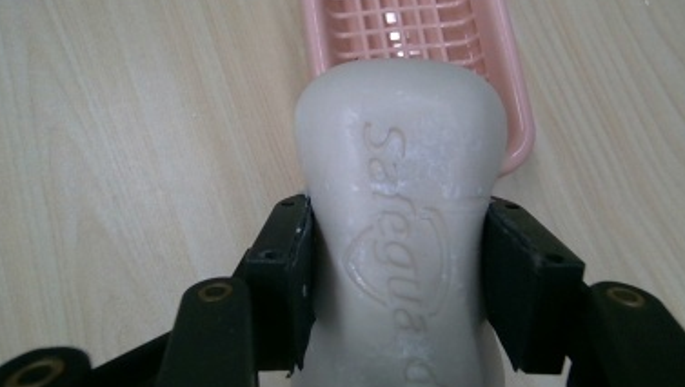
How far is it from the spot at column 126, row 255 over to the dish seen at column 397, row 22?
163 millimeters

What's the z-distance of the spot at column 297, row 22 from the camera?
193 millimeters

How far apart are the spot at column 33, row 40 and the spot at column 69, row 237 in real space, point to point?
94 millimeters

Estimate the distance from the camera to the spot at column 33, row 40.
186 millimeters

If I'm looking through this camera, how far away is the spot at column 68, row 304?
169 millimeters

